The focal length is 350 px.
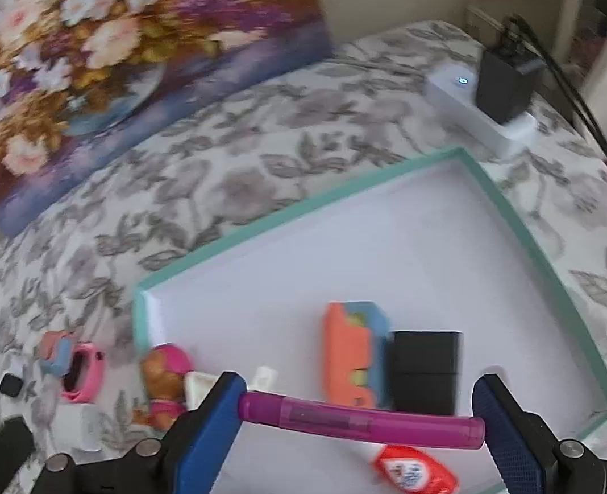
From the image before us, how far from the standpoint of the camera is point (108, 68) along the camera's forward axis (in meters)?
0.344

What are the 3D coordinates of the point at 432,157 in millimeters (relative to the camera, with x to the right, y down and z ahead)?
(100, -73, 257)

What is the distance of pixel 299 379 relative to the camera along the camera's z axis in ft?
0.748

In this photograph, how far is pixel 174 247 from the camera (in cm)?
31.9

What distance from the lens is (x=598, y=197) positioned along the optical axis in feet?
0.760

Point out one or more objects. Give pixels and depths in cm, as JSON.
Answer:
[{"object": "teal-rimmed white tray", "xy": [520, 227], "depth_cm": 21.4}, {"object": "long magenta plastic tube", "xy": [361, 420], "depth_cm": 9.7}]

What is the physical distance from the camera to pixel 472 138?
0.293m

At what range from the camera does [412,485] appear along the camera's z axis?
0.160 meters

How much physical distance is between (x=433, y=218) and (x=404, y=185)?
37mm

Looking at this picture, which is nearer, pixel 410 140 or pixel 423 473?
pixel 423 473

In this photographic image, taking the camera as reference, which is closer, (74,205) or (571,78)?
(571,78)

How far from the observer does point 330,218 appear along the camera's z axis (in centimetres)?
28.2

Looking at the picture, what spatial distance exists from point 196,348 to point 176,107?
12.32 inches

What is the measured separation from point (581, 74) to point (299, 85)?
1.212 feet

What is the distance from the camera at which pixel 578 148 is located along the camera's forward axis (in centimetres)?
26.1

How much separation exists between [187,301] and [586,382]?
31.5cm

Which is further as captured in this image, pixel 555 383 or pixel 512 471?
pixel 555 383

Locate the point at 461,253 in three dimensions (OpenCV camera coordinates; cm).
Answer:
(11.6, 0.3, 24.0)
